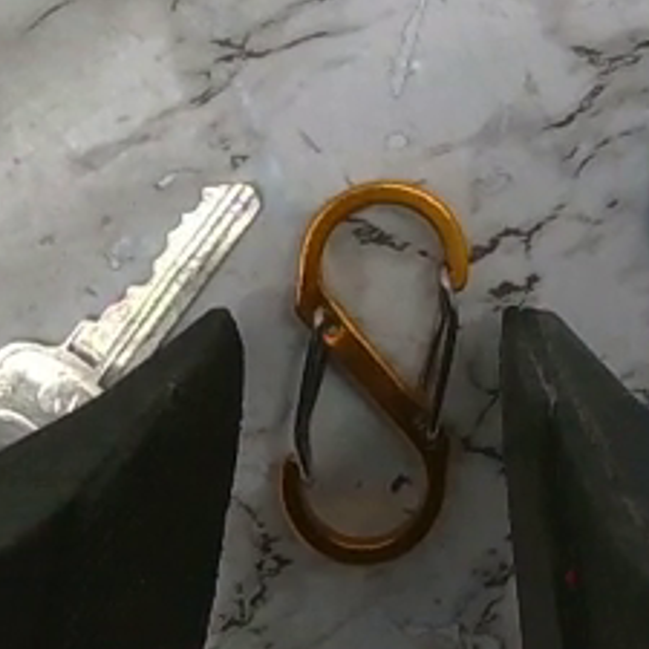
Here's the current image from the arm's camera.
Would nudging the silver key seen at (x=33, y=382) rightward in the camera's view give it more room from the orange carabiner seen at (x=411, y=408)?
no
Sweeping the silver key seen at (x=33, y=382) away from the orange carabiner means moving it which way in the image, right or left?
left
